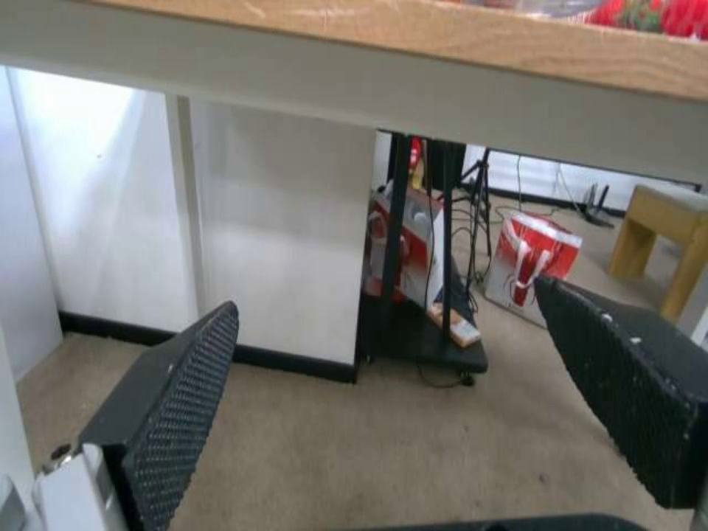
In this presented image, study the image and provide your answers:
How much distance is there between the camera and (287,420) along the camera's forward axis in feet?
3.13

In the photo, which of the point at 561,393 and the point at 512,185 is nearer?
the point at 561,393

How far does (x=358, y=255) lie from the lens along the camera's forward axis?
95.4cm

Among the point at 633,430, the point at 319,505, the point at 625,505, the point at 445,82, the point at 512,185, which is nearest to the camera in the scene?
the point at 633,430

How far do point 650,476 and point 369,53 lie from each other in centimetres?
19.0

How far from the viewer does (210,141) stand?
87.0cm

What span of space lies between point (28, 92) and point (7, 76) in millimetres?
40

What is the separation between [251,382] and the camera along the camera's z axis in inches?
40.80

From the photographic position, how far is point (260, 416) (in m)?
0.95

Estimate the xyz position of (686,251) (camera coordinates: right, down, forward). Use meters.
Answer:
(1.523, -0.080, 1.676)

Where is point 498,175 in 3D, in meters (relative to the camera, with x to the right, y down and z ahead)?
(1.143, -0.593, 2.931)

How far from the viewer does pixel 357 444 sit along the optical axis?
92.6 cm

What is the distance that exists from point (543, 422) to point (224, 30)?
1.16 m

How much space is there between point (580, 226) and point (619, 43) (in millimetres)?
2956

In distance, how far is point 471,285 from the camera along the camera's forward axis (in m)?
1.67

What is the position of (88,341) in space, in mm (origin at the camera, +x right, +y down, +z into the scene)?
(-811, 154, 1069)

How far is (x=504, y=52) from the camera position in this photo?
0.19 m

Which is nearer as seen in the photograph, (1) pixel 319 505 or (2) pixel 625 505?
(1) pixel 319 505

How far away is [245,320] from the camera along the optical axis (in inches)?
40.79

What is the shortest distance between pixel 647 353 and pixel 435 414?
40.36 inches

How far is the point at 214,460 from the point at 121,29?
78.3cm

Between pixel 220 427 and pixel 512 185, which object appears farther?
pixel 512 185

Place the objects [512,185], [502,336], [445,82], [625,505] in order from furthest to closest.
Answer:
1. [512,185]
2. [502,336]
3. [625,505]
4. [445,82]
